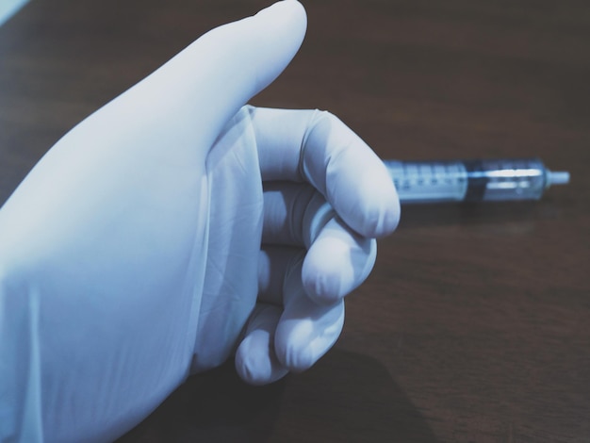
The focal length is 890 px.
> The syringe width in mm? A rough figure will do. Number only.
17
